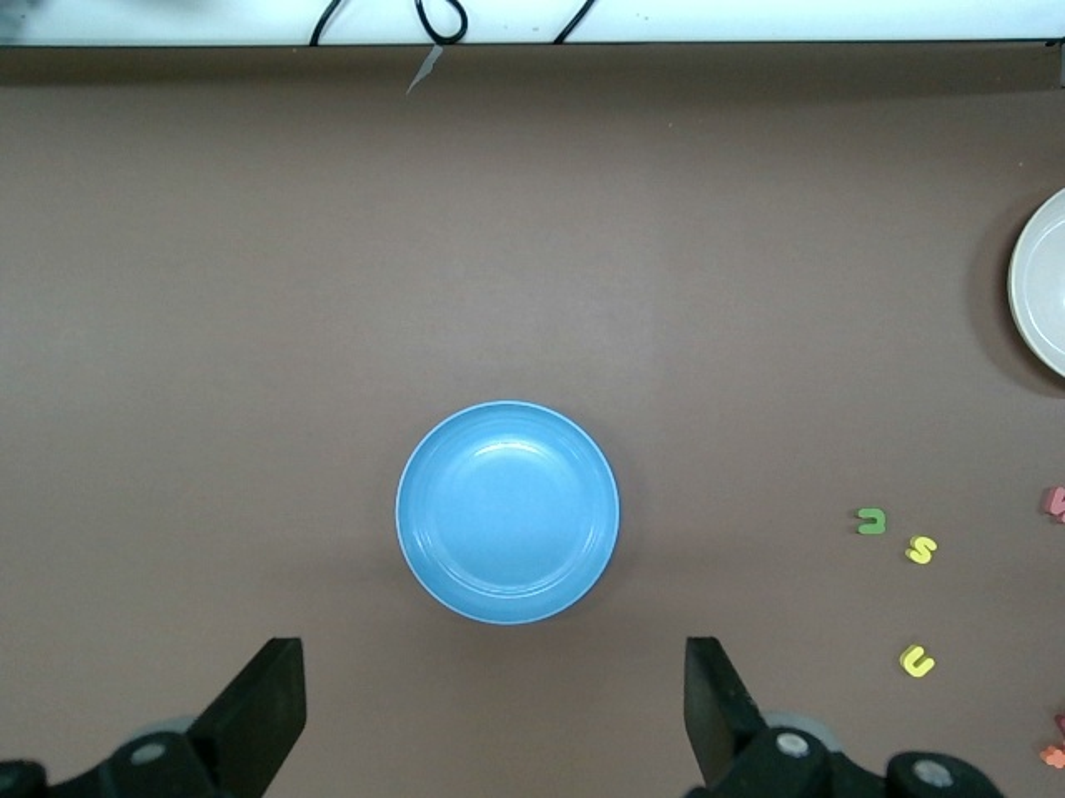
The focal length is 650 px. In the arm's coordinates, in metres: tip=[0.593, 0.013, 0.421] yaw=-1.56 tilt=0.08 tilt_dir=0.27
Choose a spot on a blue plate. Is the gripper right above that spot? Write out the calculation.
Blue plate: at (508, 511)
Where the gripper would land: (537, 469)
Offset right in the image ≈ -0.027 m
Offset up in the image ≈ -0.038 m
Image right, in the arm's axes = (cos(yaw), sin(yaw)) = (cos(-1.56), sin(-1.56)) = (0.011, -1.000)
Image up, in the arm's axes = (-sin(yaw), cos(yaw)) = (1.000, 0.011)
Move = offset right × image right + offset up × image up = -0.027 × (0.011, -1.000) + (-0.038) × (1.000, 0.011) = (-0.038, 0.027) m
Goal = tip + move = (0.593, 0.013) + (-0.038, 0.027) = (0.555, 0.040) m
Length of the move = √((-0.038)² + 0.027²) = 0.047 m
Lined up (within 0.02 m)? 0.047 ≥ 0.02, so no
